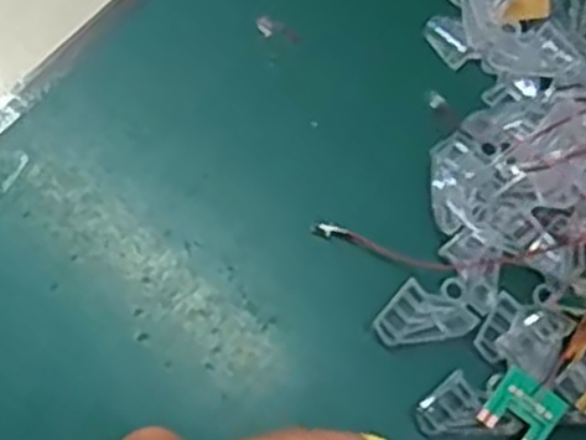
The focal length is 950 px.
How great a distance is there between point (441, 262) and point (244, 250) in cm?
8.1

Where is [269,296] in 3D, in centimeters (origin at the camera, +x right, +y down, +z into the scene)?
(-1.0, 3.1, 39.1)

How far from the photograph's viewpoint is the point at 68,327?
0.38 metres

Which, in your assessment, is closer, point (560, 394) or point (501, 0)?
point (560, 394)

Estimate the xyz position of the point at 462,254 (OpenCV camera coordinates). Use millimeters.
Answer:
(69, 14, 392)

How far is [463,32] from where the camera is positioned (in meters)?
0.42

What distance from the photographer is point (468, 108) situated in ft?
1.36

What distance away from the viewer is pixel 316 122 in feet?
1.35

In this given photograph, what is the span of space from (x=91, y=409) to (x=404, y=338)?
0.416 ft

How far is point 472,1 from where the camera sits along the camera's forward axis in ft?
1.40

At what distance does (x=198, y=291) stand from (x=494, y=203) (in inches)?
4.97

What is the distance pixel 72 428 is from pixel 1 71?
15.9 cm

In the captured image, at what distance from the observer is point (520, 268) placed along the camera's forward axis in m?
0.39

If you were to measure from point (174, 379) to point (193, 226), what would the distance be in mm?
64

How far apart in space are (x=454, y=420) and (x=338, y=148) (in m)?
0.12

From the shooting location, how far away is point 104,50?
42.2 centimetres

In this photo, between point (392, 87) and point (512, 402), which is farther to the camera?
point (392, 87)

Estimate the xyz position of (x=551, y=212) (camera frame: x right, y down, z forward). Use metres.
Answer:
(0.104, -0.003, 0.387)

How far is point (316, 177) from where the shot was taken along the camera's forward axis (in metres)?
0.41

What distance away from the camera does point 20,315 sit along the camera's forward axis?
0.38 meters
